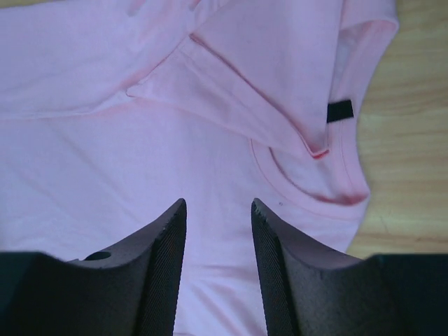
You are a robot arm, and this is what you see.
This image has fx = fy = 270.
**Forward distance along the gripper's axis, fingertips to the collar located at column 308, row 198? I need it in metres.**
About 0.062 m along the axis.

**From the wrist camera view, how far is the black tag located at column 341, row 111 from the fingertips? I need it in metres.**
The fingertips are 0.146 m from the black tag located at column 341, row 111.

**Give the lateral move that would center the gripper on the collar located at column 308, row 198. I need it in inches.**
Probably 3.3 in to the right.

